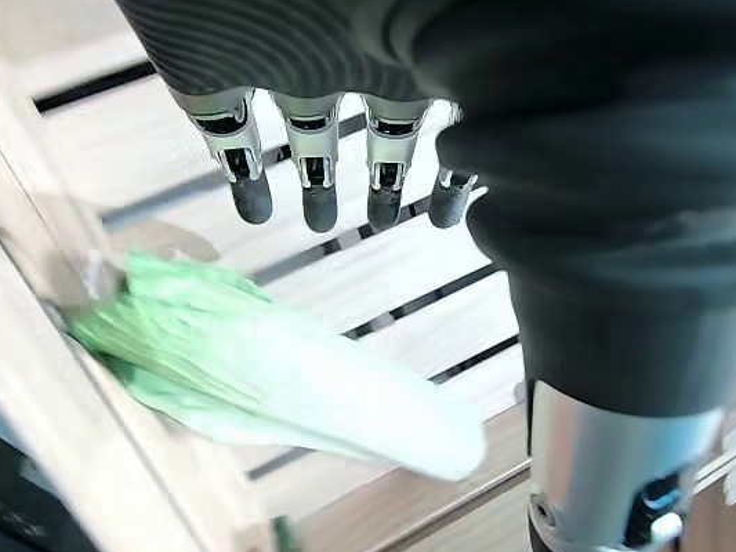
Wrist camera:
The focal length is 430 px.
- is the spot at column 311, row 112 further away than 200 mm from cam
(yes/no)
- no
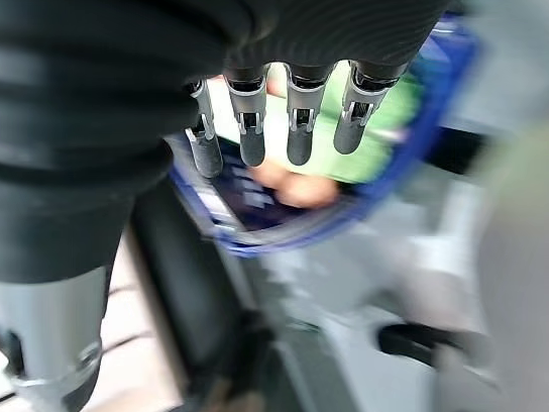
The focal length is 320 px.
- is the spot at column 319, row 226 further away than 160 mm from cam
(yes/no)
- yes
